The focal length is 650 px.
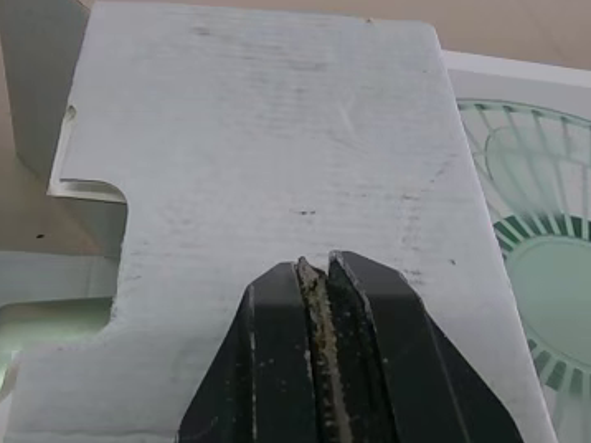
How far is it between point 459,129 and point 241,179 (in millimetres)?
48

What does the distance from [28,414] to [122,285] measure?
2.4cm

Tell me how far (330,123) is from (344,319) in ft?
0.202

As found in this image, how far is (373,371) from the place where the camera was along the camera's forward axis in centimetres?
6.8

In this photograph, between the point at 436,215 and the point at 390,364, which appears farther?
the point at 436,215

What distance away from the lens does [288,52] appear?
0.141 m

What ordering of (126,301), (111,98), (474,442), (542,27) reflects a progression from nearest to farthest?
(474,442) → (126,301) → (111,98) → (542,27)

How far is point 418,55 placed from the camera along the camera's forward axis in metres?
0.147

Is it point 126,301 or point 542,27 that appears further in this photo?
point 542,27

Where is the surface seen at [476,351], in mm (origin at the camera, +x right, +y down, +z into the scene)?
(29, 21, 105)

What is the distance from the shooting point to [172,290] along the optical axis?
105 mm

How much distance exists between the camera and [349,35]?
0.147 meters

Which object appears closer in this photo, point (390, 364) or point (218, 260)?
point (390, 364)

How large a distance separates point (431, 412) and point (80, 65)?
101mm

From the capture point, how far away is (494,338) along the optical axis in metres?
0.107

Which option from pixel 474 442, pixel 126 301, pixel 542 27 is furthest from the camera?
pixel 542 27

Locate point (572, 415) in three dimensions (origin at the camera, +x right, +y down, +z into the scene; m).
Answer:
(0.050, 0.035, 0.120)

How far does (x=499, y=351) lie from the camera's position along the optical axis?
105 millimetres

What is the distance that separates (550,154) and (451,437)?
10.7 centimetres

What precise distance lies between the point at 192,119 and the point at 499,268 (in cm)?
6.3

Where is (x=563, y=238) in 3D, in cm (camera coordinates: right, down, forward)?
(5.8, 0.4, 14.3)

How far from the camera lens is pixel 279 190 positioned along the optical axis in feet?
0.392

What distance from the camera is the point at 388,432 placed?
62 mm
